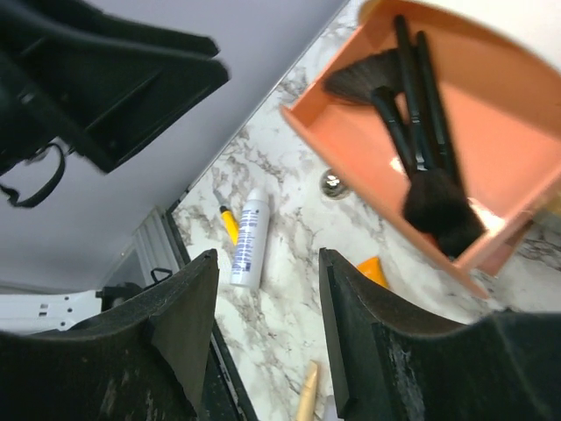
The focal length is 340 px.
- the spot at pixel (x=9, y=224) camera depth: 64 cm.
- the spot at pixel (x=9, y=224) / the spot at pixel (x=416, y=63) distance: 74 cm.
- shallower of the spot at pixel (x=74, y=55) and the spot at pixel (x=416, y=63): The spot at pixel (x=74, y=55).
